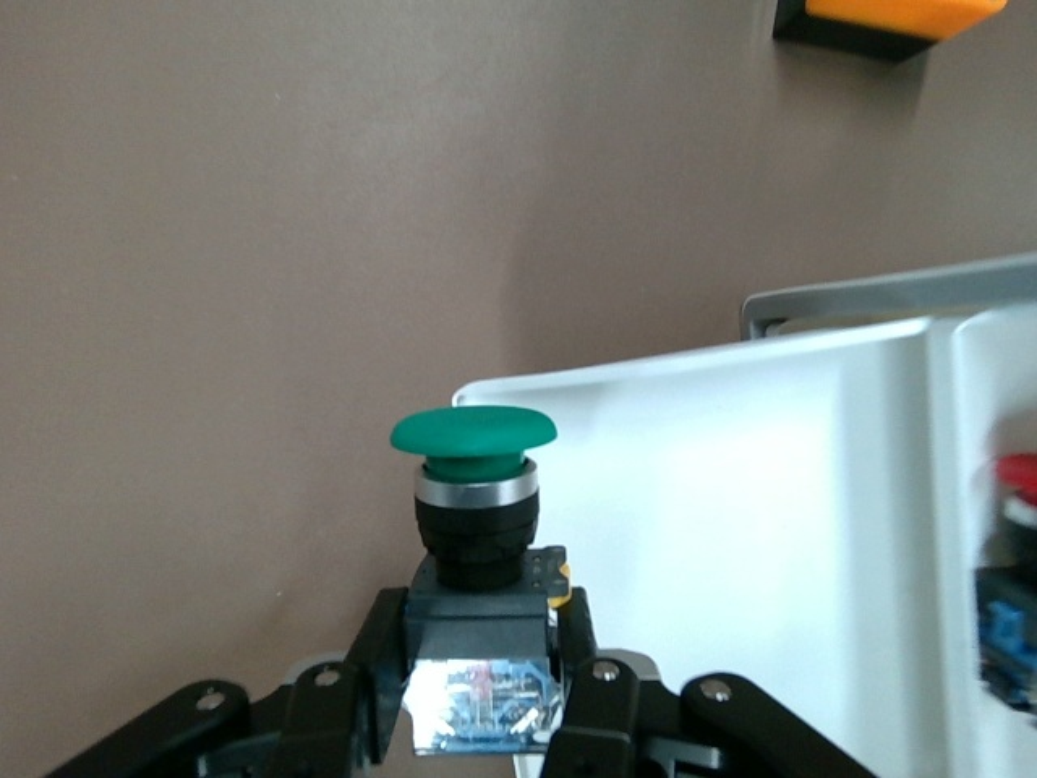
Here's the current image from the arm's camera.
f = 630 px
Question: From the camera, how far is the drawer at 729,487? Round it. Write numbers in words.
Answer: twenty-seven centimetres

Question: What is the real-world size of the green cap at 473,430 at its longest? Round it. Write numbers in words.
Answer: three centimetres

